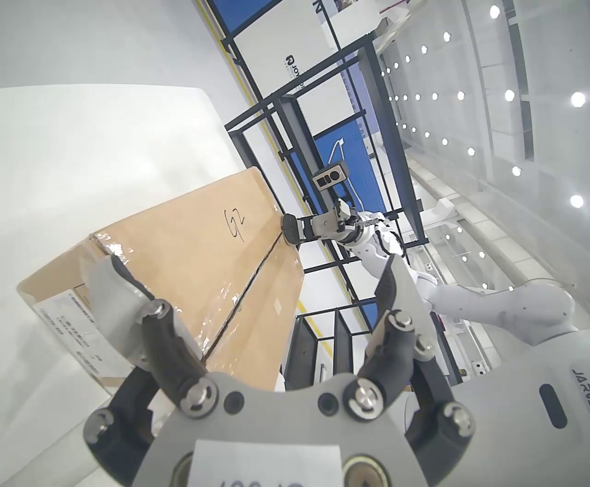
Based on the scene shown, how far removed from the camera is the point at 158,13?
1550mm

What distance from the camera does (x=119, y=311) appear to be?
3.08 inches

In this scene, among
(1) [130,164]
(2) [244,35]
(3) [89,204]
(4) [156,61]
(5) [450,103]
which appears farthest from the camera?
(5) [450,103]

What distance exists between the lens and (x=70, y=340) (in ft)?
0.674

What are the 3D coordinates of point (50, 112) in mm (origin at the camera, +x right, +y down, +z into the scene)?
(-303, -176, 258)

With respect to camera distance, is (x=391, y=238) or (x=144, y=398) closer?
(x=144, y=398)

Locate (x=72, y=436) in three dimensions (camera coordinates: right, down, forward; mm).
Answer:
(-213, 192, 196)

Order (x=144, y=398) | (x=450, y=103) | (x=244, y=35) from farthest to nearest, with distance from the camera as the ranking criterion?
(x=450, y=103) > (x=244, y=35) > (x=144, y=398)

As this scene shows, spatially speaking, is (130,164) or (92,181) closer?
(92,181)

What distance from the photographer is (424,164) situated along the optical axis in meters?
5.318

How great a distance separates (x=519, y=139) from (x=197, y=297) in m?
5.374

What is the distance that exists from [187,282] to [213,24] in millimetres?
3341

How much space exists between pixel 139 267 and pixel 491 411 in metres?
0.589

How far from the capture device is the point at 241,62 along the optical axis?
8.149 feet

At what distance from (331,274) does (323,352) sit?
129.4 cm

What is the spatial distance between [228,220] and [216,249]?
0.048 metres

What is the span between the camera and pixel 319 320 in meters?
2.459

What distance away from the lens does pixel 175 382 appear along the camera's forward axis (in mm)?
63

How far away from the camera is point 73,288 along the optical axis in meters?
0.162

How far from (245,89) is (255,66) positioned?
27.2cm

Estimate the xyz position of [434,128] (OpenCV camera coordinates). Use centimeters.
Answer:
(354.0, -275.7, 491.7)

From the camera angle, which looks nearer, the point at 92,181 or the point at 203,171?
the point at 92,181

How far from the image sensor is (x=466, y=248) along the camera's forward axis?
464.6 cm
